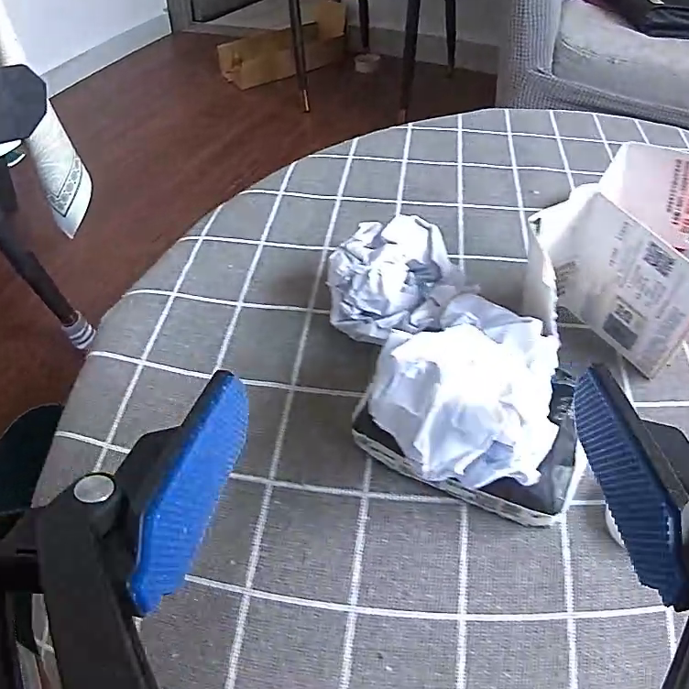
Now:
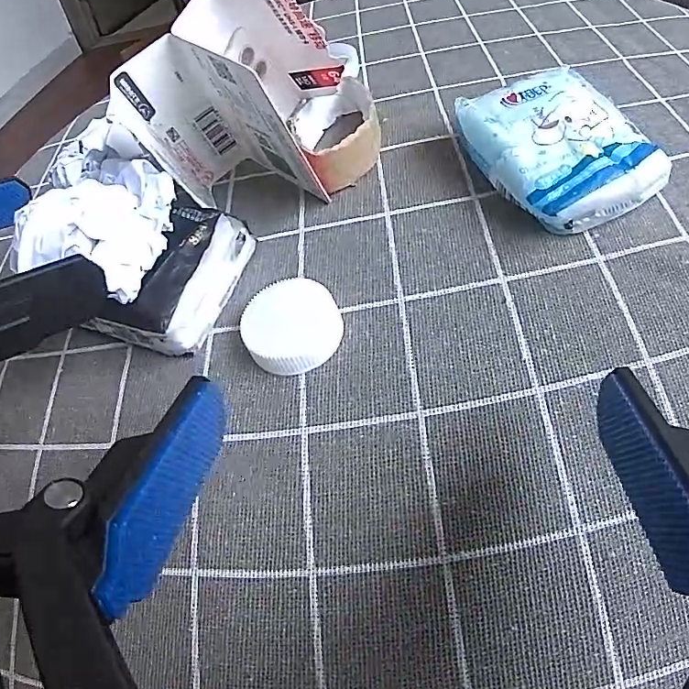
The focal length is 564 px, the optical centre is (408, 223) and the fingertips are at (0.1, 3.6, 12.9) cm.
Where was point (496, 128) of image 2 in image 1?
out of view
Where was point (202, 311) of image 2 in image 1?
[571, 487]
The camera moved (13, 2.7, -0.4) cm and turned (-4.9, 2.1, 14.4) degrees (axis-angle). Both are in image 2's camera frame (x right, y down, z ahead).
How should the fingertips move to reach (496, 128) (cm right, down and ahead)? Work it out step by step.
Match in image 1: out of view, so can't triangulate
Estimated depth: about 20.0 cm
Right of the camera = (x - centre x) * depth / focal length = (496 - 408) * 20.0 / 564 = 3.1 cm
Down from the camera = (y - centre y) * depth / focal length = (128 - 223) * 20.0 / 564 = -3.4 cm
Offset = (right, down, depth) - fingertips = (3.1, -3.4, 20.0) - (0.1, 3.6, 12.9) = (3.0, -7.0, 7.1) cm
Is that point where the fingertips would close? no
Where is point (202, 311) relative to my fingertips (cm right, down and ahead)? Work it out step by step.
Match in image 1: (571, 487)
Lens distortion: too large to triangulate
Estimated depth: about 17.2 cm
Right of the camera: about -6.6 cm
Down from the camera: about 2.8 cm
Offset = (right, down, depth) - fingertips = (-6.6, 2.8, 17.2) - (0.1, 3.6, 12.9) = (-6.7, -0.8, 4.3) cm
Is that point where the fingertips would close? no
